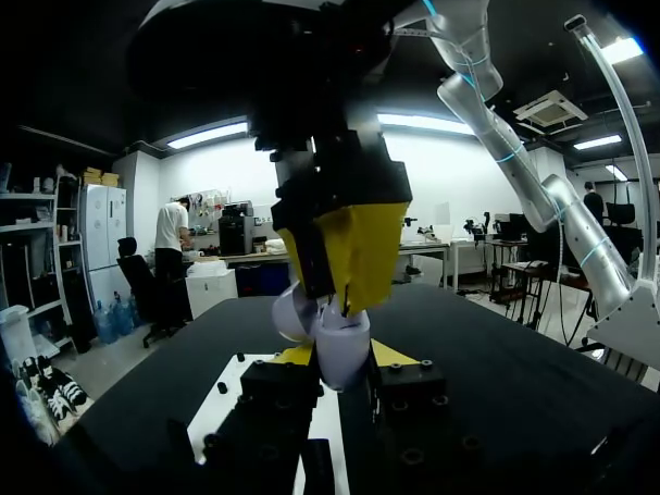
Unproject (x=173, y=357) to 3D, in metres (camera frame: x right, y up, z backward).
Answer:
(-0.281, -0.188, -0.301)

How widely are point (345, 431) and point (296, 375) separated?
0.17 m

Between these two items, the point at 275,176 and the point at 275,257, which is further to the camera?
the point at 275,176

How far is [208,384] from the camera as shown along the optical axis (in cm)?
24.0

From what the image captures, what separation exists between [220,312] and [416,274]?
2.76 m

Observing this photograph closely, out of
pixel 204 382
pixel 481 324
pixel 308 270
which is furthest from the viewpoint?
pixel 481 324

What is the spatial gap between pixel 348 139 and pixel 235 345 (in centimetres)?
40.8

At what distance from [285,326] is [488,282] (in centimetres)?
391.3

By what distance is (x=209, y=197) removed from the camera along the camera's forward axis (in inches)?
120.70

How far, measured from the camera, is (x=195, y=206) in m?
3.07

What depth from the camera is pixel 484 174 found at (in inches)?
121.51

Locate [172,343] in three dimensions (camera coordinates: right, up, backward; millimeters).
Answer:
(-323, -187, -353)

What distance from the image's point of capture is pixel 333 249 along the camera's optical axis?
70mm

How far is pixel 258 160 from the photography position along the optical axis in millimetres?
3091

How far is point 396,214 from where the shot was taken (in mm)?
67

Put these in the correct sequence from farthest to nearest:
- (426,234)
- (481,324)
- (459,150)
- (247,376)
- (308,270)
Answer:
(459,150) > (426,234) > (481,324) > (308,270) > (247,376)

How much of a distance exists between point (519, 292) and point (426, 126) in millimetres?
2708

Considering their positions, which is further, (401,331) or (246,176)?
(246,176)

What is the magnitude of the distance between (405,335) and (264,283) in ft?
8.36

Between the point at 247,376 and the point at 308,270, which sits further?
the point at 308,270

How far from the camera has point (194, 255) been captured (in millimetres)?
2604

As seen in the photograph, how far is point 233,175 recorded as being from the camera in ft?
10.13

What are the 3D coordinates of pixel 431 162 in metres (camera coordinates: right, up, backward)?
(1.514, 1.309, -3.084)
